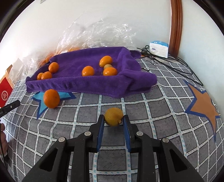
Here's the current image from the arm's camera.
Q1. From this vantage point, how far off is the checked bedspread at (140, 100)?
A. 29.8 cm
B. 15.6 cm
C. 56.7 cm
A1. B.

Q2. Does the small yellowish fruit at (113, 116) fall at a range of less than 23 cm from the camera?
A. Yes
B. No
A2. A.

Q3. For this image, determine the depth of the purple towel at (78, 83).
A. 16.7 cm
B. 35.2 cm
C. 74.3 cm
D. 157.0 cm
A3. A.

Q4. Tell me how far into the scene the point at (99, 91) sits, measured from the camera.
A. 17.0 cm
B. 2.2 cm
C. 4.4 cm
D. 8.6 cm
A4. A.

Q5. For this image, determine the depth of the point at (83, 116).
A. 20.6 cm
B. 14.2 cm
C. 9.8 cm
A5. B.

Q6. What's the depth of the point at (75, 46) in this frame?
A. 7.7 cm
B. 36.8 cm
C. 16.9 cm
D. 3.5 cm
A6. B.

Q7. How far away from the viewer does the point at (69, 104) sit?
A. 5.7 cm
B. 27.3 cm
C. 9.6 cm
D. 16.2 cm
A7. D.

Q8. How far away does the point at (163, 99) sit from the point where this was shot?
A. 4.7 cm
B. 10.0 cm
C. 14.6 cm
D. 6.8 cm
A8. C.

